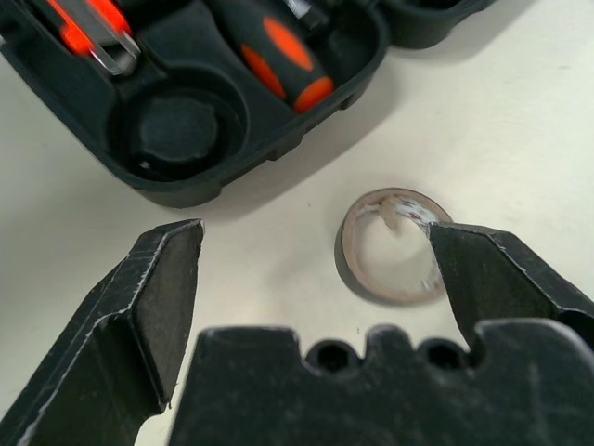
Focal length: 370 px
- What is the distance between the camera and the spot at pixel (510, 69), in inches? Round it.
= 8
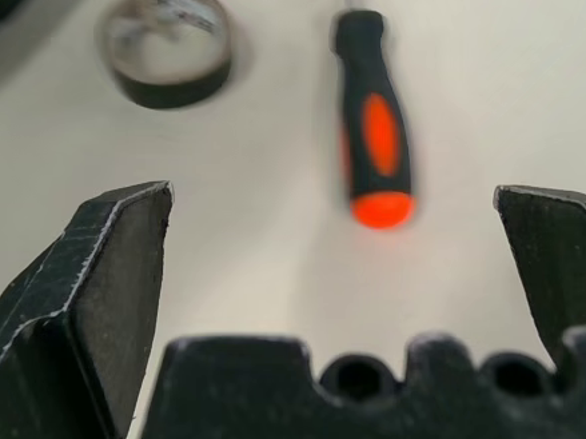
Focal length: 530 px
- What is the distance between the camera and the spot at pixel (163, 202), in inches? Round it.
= 4
